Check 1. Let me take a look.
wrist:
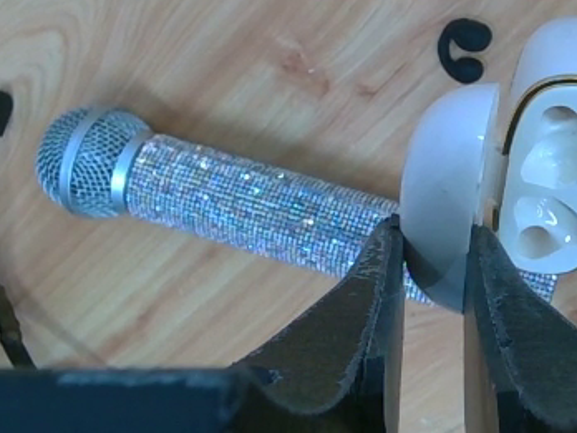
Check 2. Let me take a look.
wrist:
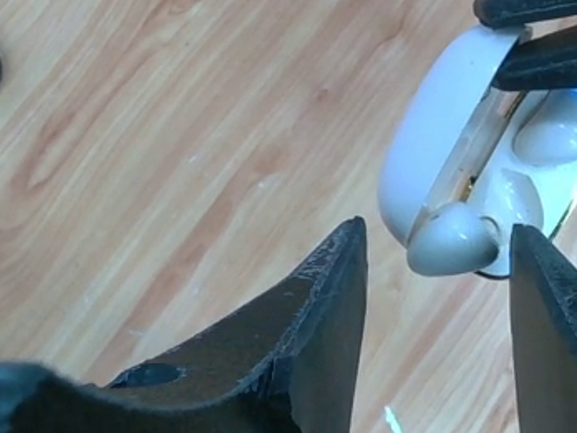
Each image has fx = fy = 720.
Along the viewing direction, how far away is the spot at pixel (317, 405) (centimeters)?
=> 8.9 centimetres
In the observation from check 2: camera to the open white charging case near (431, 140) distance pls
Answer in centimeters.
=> 13.9 centimetres
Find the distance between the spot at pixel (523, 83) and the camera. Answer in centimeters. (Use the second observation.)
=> 13.4 centimetres
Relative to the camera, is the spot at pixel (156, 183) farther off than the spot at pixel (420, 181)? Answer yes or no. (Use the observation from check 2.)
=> Yes
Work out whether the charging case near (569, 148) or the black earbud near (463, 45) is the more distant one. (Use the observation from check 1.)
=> The black earbud
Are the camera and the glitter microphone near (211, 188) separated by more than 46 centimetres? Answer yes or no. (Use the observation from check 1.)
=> No
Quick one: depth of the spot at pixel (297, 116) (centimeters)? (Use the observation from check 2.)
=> 42.9 centimetres
